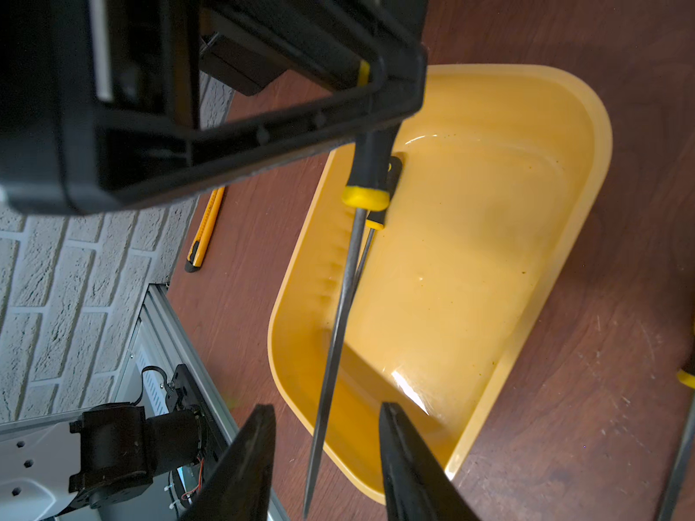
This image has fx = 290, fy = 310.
Question: how far is the yellow utility knife at column 205, row 225 from the point at column 210, row 285 in real life
A rough figure will do.
Answer: 9 cm.

Question: What is the direct line distance between the point at column 507, row 318 and the point at column 603, row 108? A rough figure will do.
Answer: 12 cm.

Question: What's the distance from my viewpoint to the point at column 210, row 285? A rough figure will do.
Answer: 44 cm.

Question: Compare the point at column 507, row 318 with the point at column 226, row 289: which one is closer to the camera?
Answer: The point at column 507, row 318.

Question: Distance from camera to the yellow utility knife at column 205, row 225: does it exceed 98 cm?
Answer: Nope.

Question: From the camera, how far is the point at column 603, row 108? A rough figure will do.
Answer: 14 cm.

Question: The point at column 623, row 471 or the point at column 445, row 236, farther from camera?
Answer: The point at column 445, row 236.

